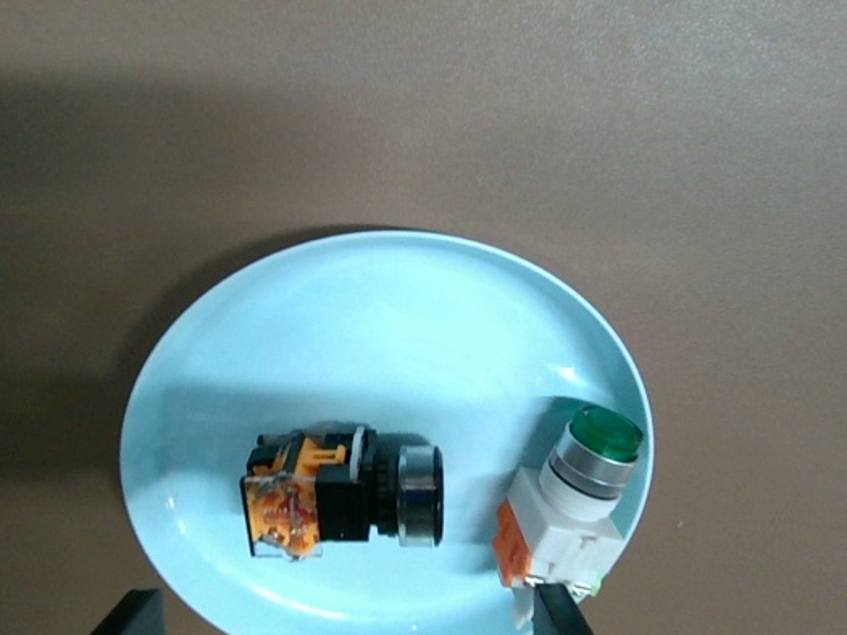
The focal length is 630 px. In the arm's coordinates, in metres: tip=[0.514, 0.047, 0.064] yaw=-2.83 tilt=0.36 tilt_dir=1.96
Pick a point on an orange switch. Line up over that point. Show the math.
Orange switch: pixel (344, 495)
Spot straight below the gripper: (356, 496)
Error right in the picture: about -0.004 m
Error up in the picture: about 0.000 m
Picture right, in the arm's axes = (cos(yaw), sin(yaw)) = (cos(-2.83), sin(-2.83)) = (-0.952, -0.307)
Picture up, in the arm's axes = (-sin(yaw), cos(yaw)) = (0.307, -0.952)
Move = error right * picture right + error up * picture up = -0.004 * (-0.952, -0.307) + 0.000 * (0.307, -0.952) = (0.004, 0.001) m
Goal = tip + move = (0.514, 0.047) + (0.004, 0.001) = (0.518, 0.048) m
Distance to move = sqrt(0.004^2 + 0.001^2) = 0.004 m
Lined up to begin with (within 0.02 m)? 0.004 < 0.02, so yes
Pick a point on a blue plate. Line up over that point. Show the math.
Blue plate: pixel (355, 326)
Spot straight below the gripper: (356, 496)
Error right in the picture: about 0.000 m
Error up in the picture: about 0.047 m
Picture right, in the arm's axes = (cos(yaw), sin(yaw)) = (cos(-2.83), sin(-2.83)) = (-0.952, -0.307)
Picture up, in the arm's axes = (-sin(yaw), cos(yaw)) = (0.307, -0.952)
Move = error right * picture right + error up * picture up = 0.000 * (-0.952, -0.307) + 0.047 * (0.307, -0.952) = (0.014, -0.045) m
Goal = tip + move = (0.514, 0.047) + (0.014, -0.045) = (0.528, 0.002) m
Distance to move = sqrt(0.014^2 + (-0.045)^2) = 0.047 m
Lined up to begin with (within 0.02 m)? 0.047 >= 0.02, so no
